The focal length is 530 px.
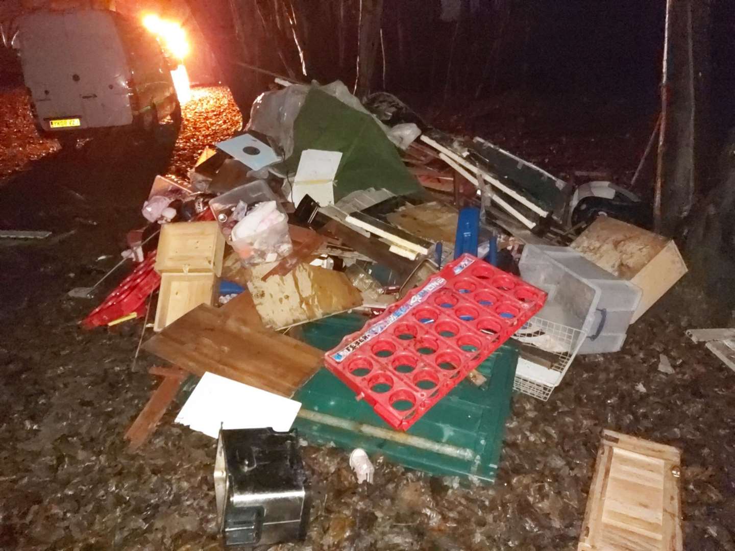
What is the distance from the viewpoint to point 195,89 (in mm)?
7871

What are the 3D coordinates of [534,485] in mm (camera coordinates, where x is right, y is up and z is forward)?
(681, -858, 2166)

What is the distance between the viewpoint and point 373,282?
3096 mm

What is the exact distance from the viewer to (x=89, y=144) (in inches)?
214

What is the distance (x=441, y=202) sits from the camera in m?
3.61

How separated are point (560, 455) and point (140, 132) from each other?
4636 millimetres

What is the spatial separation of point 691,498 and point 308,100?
3.21 metres

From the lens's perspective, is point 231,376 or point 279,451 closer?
point 279,451

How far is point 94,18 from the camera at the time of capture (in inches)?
175

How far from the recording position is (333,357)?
238cm

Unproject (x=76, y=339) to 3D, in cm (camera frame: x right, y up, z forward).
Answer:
(-160, -35, 292)

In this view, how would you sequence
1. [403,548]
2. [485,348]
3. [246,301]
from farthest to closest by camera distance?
[246,301]
[485,348]
[403,548]

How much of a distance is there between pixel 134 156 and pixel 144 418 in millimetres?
3660

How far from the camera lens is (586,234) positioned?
10.2 feet

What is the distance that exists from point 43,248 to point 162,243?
1.39 m

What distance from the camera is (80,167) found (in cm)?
506

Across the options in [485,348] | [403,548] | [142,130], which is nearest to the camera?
[403,548]

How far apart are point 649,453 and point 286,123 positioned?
10.4 ft

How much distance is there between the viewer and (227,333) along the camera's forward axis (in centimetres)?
272

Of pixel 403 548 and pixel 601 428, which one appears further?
pixel 601 428

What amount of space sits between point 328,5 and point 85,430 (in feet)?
13.6

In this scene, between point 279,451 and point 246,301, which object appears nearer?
point 279,451

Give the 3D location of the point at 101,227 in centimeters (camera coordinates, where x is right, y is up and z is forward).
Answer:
(-201, 36, 401)
